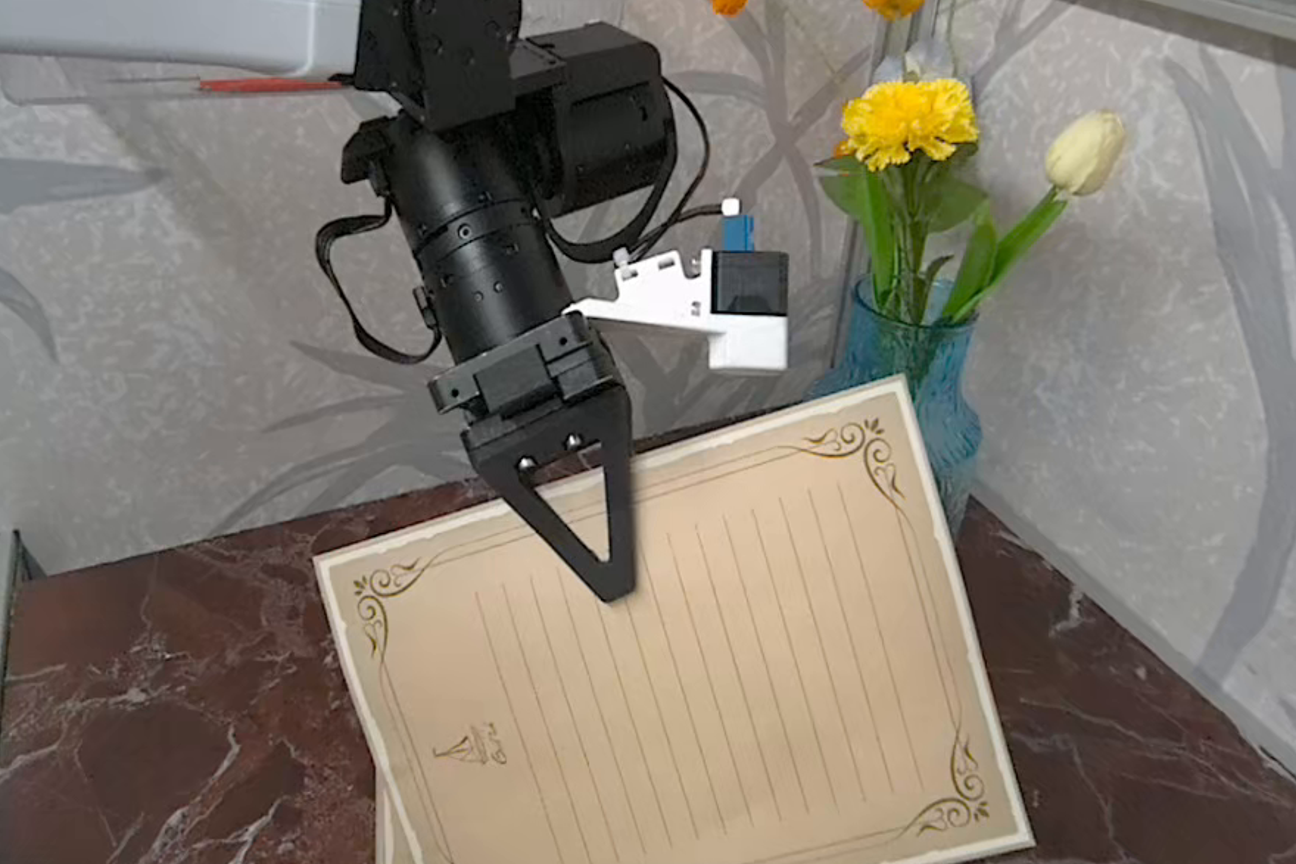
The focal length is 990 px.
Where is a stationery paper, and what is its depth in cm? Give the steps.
Pixel: (728, 745)
Edges: (382, 775), (966, 610)
Span in pixels = sqrt((966 - 382)^2 + (775 - 610)^2) = 607 px
Real span: about 25.1 cm
Depth = focal length * real span / span in pixels = 990 * 25.1 / 607 = 40.9 cm
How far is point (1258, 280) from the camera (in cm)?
60.5
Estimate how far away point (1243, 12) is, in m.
0.55
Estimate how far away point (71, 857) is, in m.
0.52
